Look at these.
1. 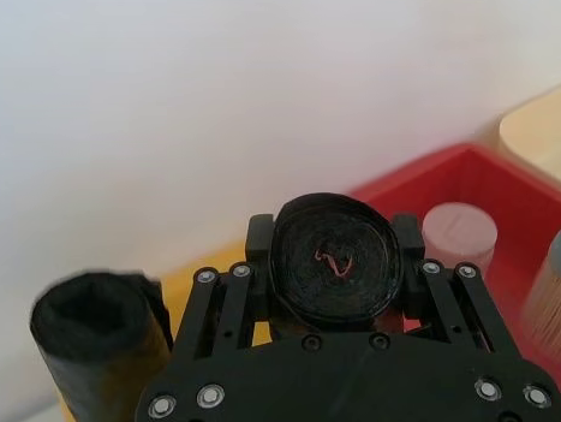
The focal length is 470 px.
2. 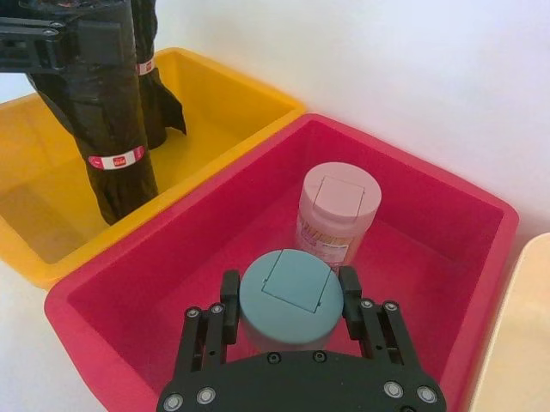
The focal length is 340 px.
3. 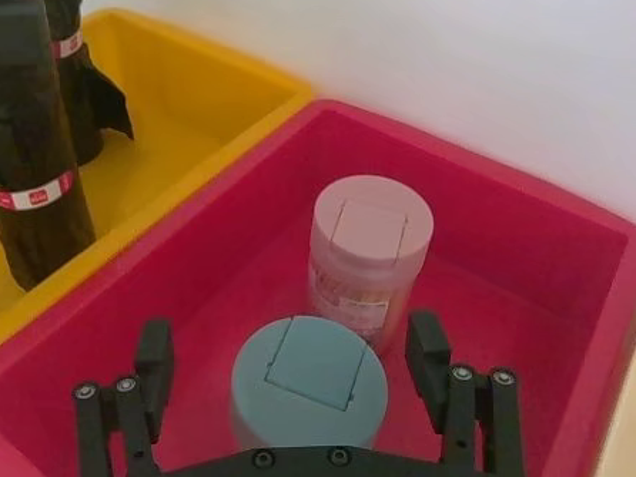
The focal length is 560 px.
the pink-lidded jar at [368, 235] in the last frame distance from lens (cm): 23
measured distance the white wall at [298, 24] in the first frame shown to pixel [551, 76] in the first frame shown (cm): 31
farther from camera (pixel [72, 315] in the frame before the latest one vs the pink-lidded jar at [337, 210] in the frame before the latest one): pink-lidded jar at [337, 210] in the frame before the latest one
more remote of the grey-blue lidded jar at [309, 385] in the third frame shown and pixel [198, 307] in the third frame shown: pixel [198, 307] in the third frame shown
